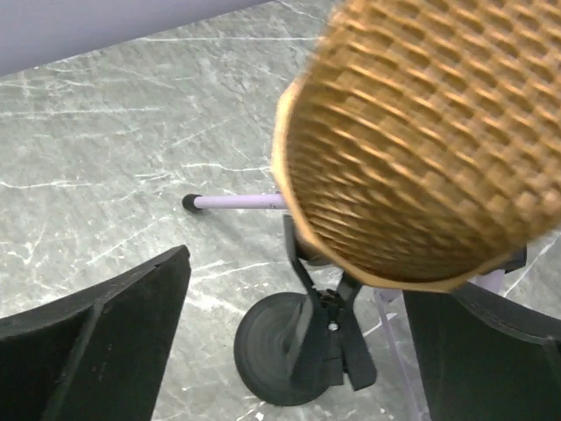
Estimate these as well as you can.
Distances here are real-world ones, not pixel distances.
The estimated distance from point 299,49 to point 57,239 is 16 inches.
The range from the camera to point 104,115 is 20 inches.
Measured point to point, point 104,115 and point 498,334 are 21 inches apart.
